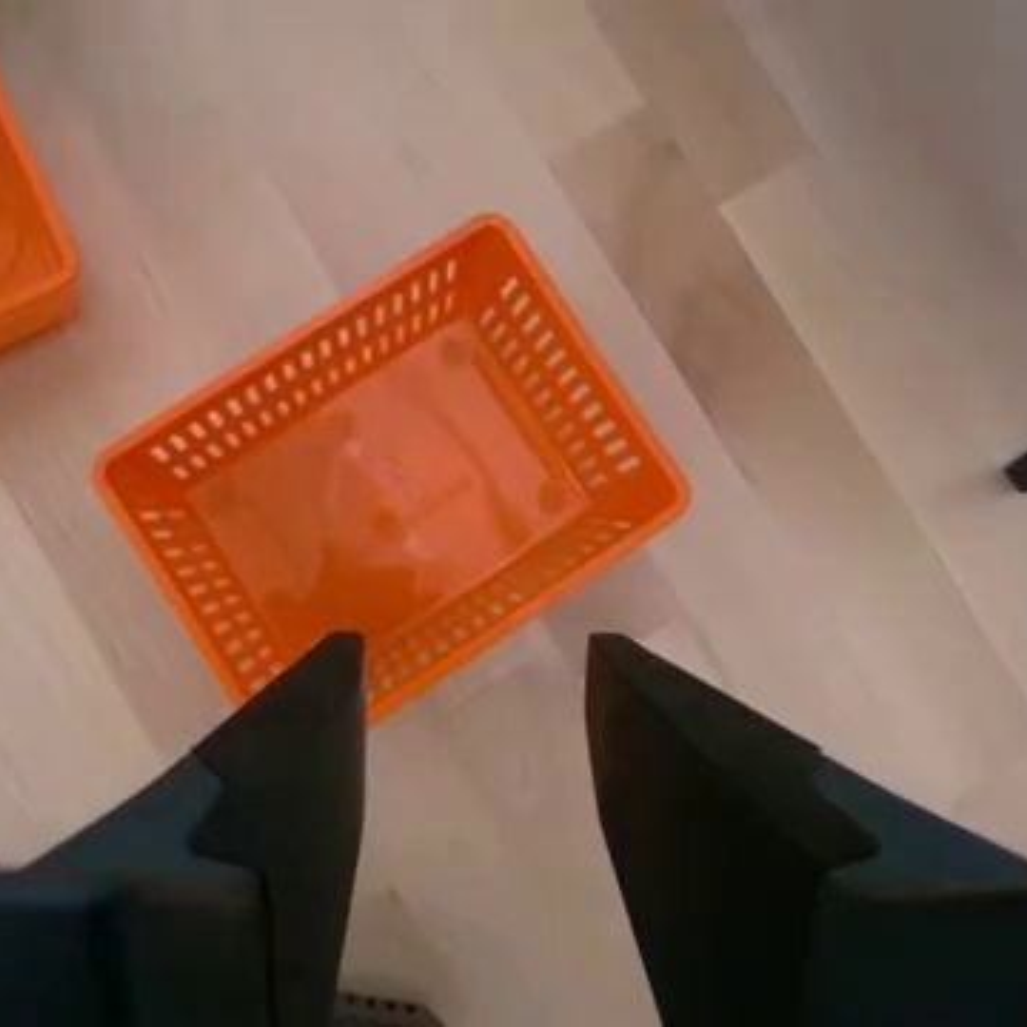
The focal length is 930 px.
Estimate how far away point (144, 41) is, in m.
0.342
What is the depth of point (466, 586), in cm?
33.7
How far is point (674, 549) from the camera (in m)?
0.344
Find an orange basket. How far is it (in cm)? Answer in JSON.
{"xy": [397, 483], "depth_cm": 34.1}
